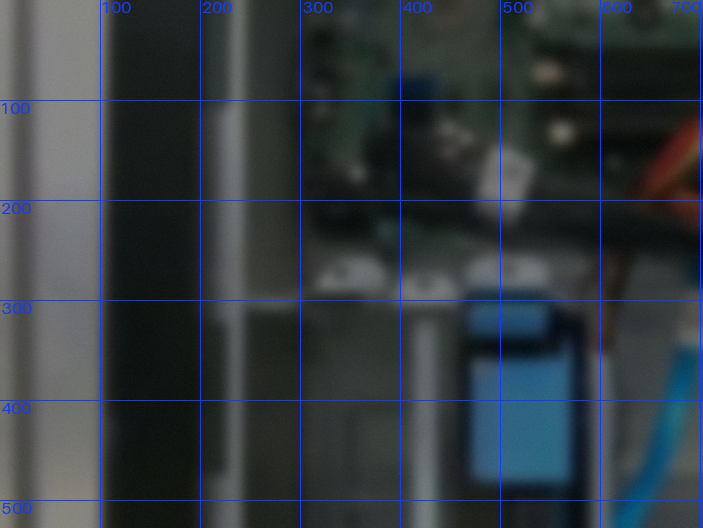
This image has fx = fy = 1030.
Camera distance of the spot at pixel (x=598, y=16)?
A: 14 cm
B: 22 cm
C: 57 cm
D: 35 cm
D

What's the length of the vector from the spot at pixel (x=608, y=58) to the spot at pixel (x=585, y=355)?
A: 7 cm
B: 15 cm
B

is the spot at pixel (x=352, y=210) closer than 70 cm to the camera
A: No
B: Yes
B

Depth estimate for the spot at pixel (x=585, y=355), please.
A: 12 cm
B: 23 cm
B

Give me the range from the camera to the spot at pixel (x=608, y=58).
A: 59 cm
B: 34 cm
B

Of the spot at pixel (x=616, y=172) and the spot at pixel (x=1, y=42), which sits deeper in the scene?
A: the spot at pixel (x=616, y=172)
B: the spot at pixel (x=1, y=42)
B

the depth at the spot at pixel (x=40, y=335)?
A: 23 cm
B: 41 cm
B

